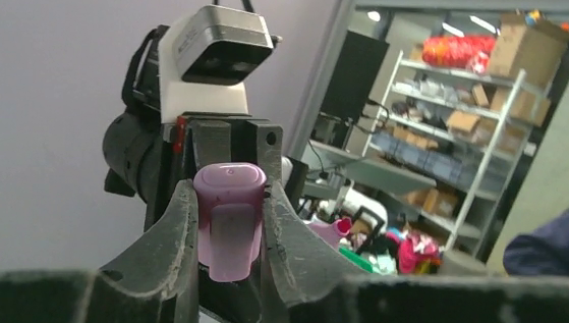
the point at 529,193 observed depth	4.0 m
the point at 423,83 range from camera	4.6 m
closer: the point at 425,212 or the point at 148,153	the point at 148,153
